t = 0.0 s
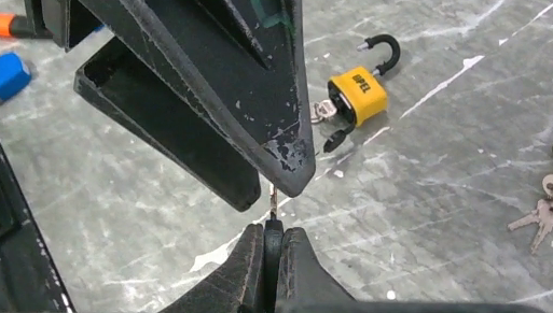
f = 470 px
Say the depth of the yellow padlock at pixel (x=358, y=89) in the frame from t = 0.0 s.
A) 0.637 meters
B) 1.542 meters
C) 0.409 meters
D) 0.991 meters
C) 0.409 meters
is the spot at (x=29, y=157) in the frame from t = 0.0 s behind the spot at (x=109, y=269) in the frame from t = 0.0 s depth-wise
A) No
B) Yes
B) Yes
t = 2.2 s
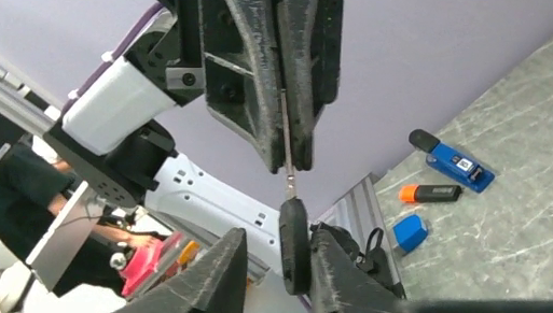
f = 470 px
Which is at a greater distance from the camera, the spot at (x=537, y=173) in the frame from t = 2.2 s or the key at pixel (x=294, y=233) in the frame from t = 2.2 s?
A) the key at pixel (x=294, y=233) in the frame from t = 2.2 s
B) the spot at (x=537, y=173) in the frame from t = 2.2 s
B) the spot at (x=537, y=173) in the frame from t = 2.2 s
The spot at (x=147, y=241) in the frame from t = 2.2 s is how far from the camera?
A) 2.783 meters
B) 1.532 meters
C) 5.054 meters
B) 1.532 meters
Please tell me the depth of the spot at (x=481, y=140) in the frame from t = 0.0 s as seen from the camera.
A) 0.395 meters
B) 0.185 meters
A) 0.395 meters
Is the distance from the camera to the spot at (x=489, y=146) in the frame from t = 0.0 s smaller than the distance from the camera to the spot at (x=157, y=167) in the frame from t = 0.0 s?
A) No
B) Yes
B) Yes
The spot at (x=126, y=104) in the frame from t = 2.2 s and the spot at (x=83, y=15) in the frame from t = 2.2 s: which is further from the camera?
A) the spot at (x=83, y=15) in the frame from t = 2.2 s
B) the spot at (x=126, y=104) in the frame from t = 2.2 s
A) the spot at (x=83, y=15) in the frame from t = 2.2 s
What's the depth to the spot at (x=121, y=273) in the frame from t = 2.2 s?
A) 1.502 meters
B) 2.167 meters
A) 1.502 meters
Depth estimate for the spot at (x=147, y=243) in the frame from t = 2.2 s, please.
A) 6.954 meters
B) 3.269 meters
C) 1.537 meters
C) 1.537 meters
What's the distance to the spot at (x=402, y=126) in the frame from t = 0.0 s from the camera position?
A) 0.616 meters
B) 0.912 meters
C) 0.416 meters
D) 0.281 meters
C) 0.416 meters
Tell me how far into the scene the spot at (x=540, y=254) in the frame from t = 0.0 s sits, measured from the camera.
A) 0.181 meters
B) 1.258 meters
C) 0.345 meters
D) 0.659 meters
C) 0.345 meters
